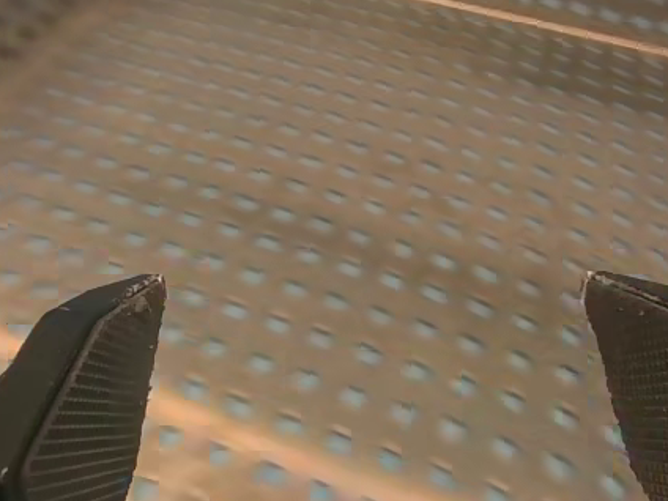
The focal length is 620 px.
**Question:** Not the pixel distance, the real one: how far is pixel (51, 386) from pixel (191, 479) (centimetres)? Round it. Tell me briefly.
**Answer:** Approximately 15 cm.

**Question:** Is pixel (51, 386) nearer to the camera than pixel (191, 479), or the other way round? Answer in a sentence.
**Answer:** That's pixel (51, 386).

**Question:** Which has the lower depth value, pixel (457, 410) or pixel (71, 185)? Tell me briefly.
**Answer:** Should be pixel (457, 410).

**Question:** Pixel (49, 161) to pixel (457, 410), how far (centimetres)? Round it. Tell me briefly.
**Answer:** 21 cm

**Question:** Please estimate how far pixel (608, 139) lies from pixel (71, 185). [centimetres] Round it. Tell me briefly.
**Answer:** Around 26 cm.

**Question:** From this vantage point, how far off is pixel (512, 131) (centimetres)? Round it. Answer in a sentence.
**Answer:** I'd say 32 cm.

